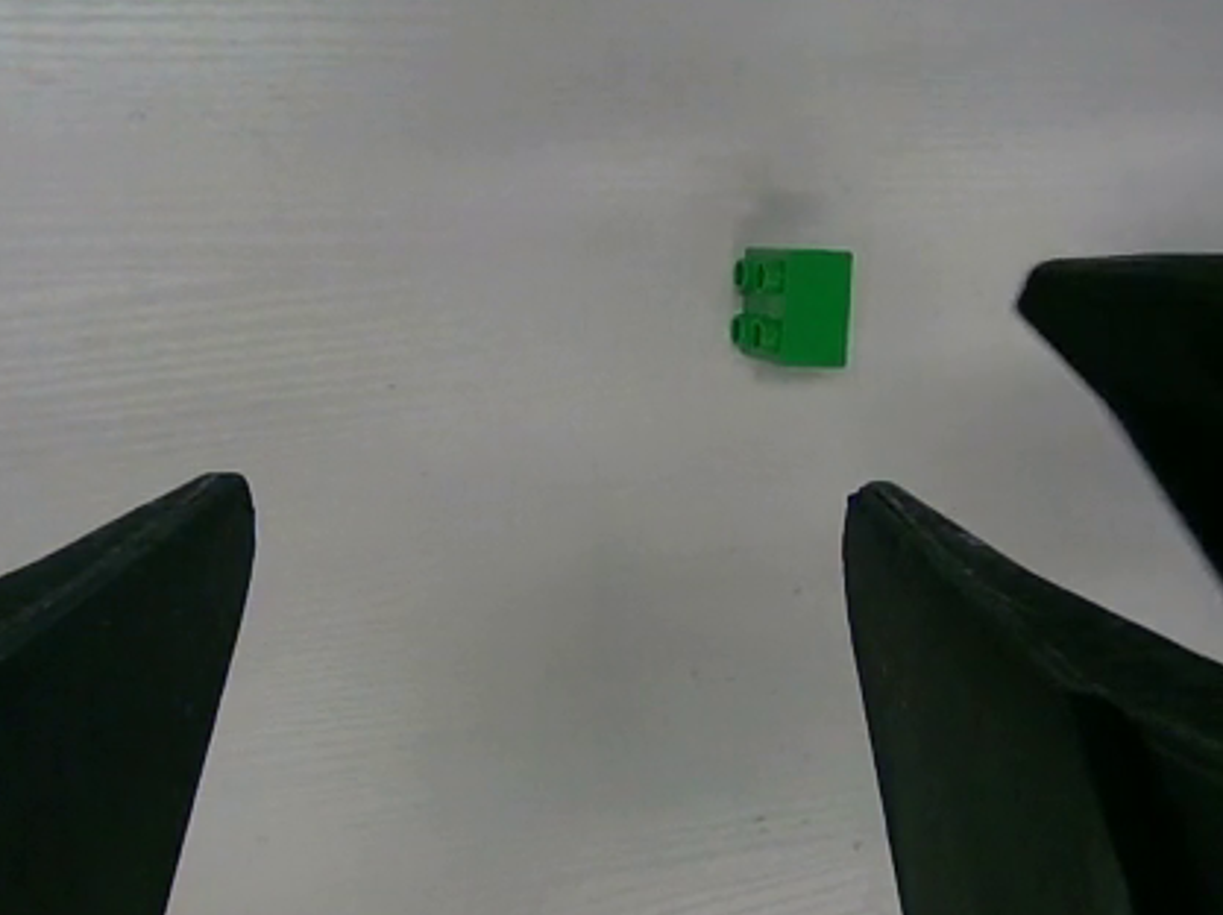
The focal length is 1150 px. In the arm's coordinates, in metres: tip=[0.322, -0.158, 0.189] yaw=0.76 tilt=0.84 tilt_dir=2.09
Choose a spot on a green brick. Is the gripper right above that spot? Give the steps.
Green brick: at (799, 288)
Going straight down, the gripper lands at: (402, 388)
Error right in the picture ≈ 0.100 m
Error up in the picture ≈ 0.027 m
Picture right, in the arm's axes = (cos(yaw), sin(yaw)) = (cos(0.76), sin(0.76)) = (0.725, 0.689)
Picture up, in the arm's axes = (-sin(yaw), cos(yaw)) = (-0.689, 0.725)
Move = error right × picture right + error up × picture up = 0.100 × (0.725, 0.689) + 0.027 × (-0.689, 0.725) = (0.054, 0.088) m
Target = tip + move = (0.322, -0.158) + (0.054, 0.088) = (0.376, -0.070) m
Length of the move = √(0.054² + 0.088²) = 0.103 m
Lined up (within 0.02 m)? 0.103 ≥ 0.02, so no
